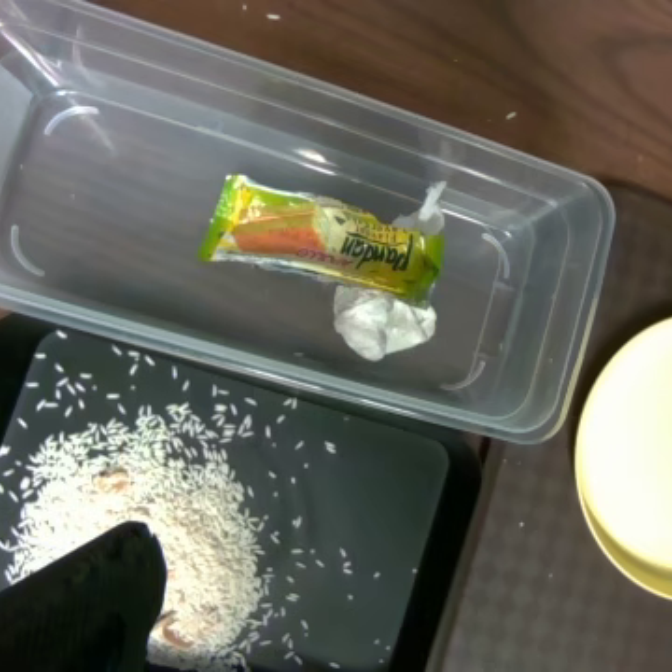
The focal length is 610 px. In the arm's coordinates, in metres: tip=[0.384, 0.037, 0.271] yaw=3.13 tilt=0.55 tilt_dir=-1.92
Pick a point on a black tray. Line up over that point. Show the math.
Black tray: at (370, 631)
Where the gripper would land: (327, 420)
Gap right in the image ≈ 0.028 m
Gap up in the image ≈ -0.128 m
Image right, in the arm's axes = (cos(yaw), sin(yaw)) = (cos(3.13), sin(3.13)) = (-1.000, 0.012)
Image up, in the arm's axes = (-sin(yaw), cos(yaw)) = (-0.012, -1.000)
Move = gap right × image right + gap up × image up = 0.028 × (-1.000, 0.012) + (-0.128) × (-0.012, -1.000) = (-0.026, 0.128) m
Target = tip + move = (0.384, 0.037) + (-0.026, 0.128) = (0.358, 0.165) m
Distance to move = √((-0.026)² + 0.128²) = 0.131 m
Lined up before the move (within 0.02 m)? 0.131 ≥ 0.02, so no
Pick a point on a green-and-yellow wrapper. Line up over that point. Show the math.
Green-and-yellow wrapper: at (279, 230)
Where the gripper would land: (327, 420)
Gap right in the image ≈ -0.030 m
Gap up in the image ≈ 0.108 m
Image right, in the arm's axes = (cos(yaw), sin(yaw)) = (cos(3.13), sin(3.13)) = (-1.000, 0.012)
Image up, in the arm's axes = (-sin(yaw), cos(yaw)) = (-0.012, -1.000)
Move = gap right × image right + gap up × image up = -0.030 × (-1.000, 0.012) + 0.108 × (-0.012, -1.000) = (0.029, -0.108) m
Target = tip + move = (0.384, 0.037) + (0.029, -0.108) = (0.413, -0.071) m
Distance to move = √(0.029² + (-0.108)²) = 0.112 m
Lined up before the move (within 0.02 m)? 0.112 ≥ 0.02, so no
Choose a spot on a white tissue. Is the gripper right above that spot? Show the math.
White tissue: at (383, 325)
Where the gripper would land: (327, 420)
Gap right in the image ≈ 0.028 m
Gap up in the image ≈ 0.055 m
Image right, in the arm's axes = (cos(yaw), sin(yaw)) = (cos(3.13), sin(3.13)) = (-1.000, 0.012)
Image up, in the arm's axes = (-sin(yaw), cos(yaw)) = (-0.012, -1.000)
Move = gap right × image right + gap up × image up = 0.028 × (-1.000, 0.012) + 0.055 × (-0.012, -1.000) = (-0.029, -0.055) m
Target = tip + move = (0.384, 0.037) + (-0.029, -0.055) = (0.355, -0.018) m
Distance to move = √((-0.029)² + (-0.055)²) = 0.062 m
Lined up (within 0.02 m)? 0.062 ≥ 0.02, so no
